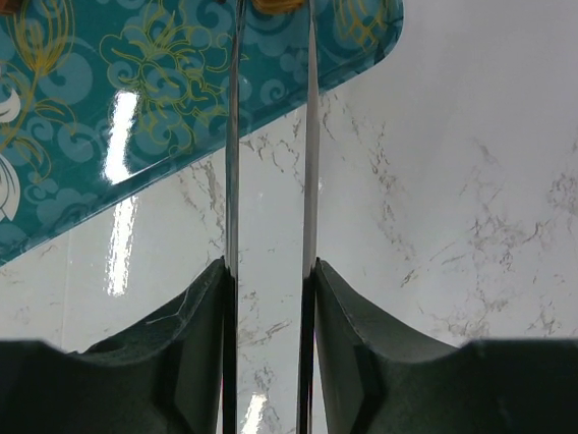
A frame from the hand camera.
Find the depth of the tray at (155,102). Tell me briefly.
It's about 20.4 cm away.
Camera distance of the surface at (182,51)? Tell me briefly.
About 19.7 cm from the camera.
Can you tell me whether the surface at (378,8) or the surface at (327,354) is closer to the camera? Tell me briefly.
Looks like the surface at (327,354).
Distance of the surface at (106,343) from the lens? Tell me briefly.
7.5 cm, roughly.
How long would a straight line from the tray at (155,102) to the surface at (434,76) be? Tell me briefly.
That's roughly 14.6 cm.
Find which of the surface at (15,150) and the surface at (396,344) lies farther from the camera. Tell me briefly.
The surface at (15,150) is deeper.
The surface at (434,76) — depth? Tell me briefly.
The camera is 20.9 cm from the surface at (434,76).
